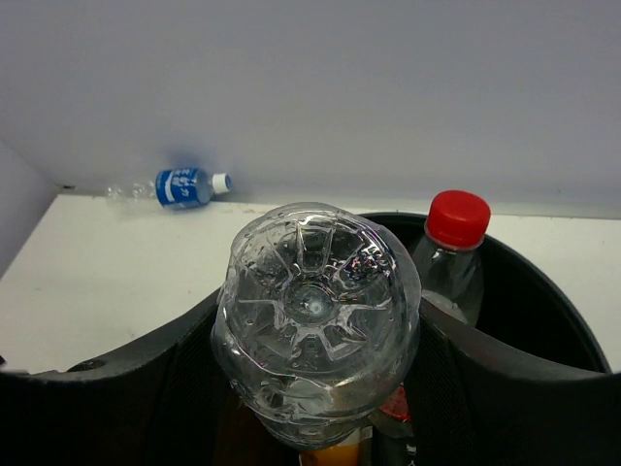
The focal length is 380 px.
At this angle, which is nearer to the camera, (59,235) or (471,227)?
(471,227)

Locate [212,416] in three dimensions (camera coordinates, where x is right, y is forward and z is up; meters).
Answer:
(-0.031, 0.111, -0.052)

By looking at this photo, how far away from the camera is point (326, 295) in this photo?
0.368 feet

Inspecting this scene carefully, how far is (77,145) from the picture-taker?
0.65 metres

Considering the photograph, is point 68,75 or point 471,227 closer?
point 471,227

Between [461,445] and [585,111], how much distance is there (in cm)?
46.4

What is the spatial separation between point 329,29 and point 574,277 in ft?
1.35

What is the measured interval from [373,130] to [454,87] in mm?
112

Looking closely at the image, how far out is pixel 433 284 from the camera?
231 millimetres

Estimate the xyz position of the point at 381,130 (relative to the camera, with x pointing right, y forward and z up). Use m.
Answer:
(0.082, 0.494, 0.140)

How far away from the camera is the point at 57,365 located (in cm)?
53.7

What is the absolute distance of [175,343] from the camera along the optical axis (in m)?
0.09

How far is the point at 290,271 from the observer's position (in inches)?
4.60

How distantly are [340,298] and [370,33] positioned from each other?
14.45 inches

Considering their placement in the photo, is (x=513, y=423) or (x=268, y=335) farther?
(x=268, y=335)

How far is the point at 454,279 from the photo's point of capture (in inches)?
8.86

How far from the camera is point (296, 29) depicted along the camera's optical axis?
0.41 metres

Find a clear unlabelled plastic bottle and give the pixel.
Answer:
(316, 330)
